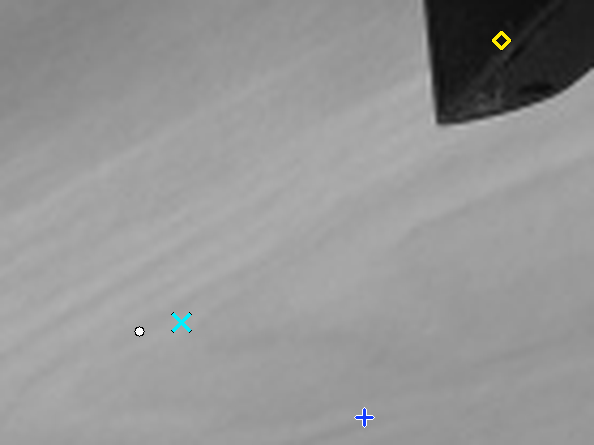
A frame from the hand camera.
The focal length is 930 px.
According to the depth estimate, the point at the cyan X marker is 5.6 inches from the camera.
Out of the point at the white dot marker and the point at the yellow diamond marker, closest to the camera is the point at the yellow diamond marker.
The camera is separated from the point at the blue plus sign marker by 6.2 inches.
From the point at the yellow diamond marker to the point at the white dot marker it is 3.1 inches.
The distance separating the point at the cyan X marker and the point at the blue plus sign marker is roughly 1.4 inches.
